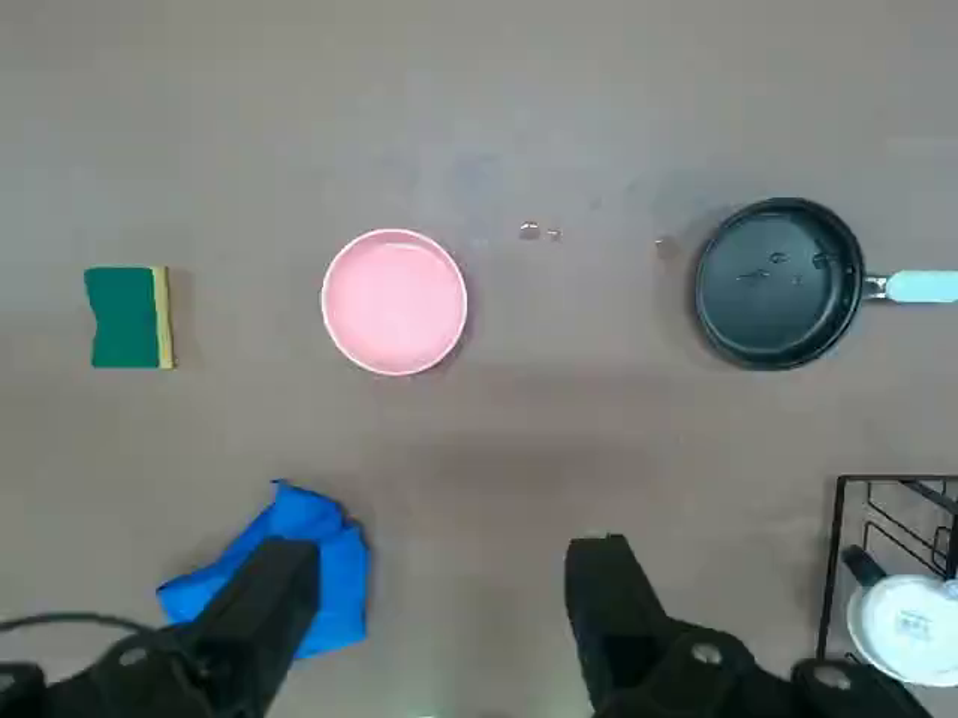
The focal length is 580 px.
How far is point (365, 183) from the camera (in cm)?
56.6
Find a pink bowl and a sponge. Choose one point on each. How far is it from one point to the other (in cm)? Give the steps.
Pink bowl: pixel (394, 301), depth ≈ 56.8 cm
Sponge: pixel (132, 317), depth ≈ 57.4 cm
Difference across the image ≈ 26.4 cm
Depth difference = 57.4 - 56.8 = 0.6 cm
Total distance = √(difference across the image² + depth difference²) = √(26.4² + 0.6²) = 26.4 cm
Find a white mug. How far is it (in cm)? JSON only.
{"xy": [898, 599], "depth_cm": 48.6}
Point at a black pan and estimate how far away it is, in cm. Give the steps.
Pixel: (777, 286)
Edges: (784, 198), (842, 336)
Span in pixels = √((842 - 784)² + (336 - 198)²) = 150 px
Actual span ≈ 14.6 cm
Depth = focal length × actual span / span in pixels = 580 × 14.6 / 150 = 56.5 cm
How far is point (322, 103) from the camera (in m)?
0.553
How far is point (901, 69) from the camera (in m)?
0.536
